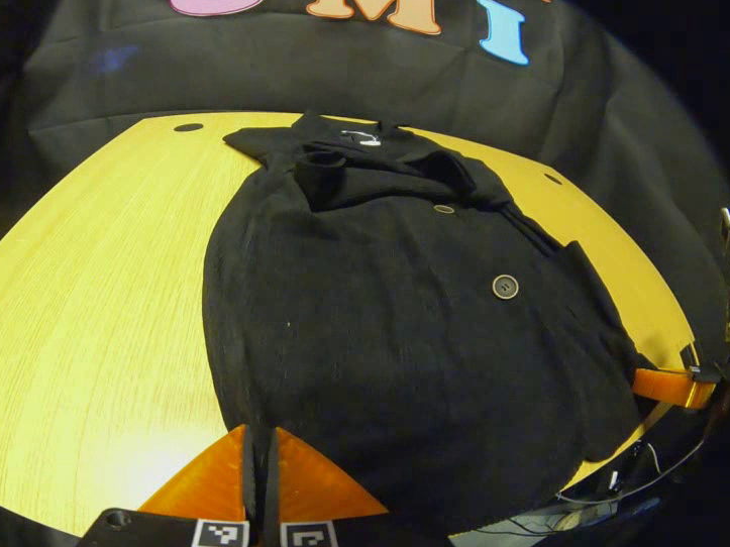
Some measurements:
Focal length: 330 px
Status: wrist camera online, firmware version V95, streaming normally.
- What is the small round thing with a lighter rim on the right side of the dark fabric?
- It is a button.
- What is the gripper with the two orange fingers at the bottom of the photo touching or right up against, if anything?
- It is at the lower edge of the black garment, though it's hard to tell whether it is gripping the fabric.
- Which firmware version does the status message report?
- The status message reports firmware version V95.
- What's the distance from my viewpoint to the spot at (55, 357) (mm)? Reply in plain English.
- The distance from the camera to the spot at (55, 357) comes out to 107 mm.
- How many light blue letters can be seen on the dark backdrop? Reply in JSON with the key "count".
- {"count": 1}
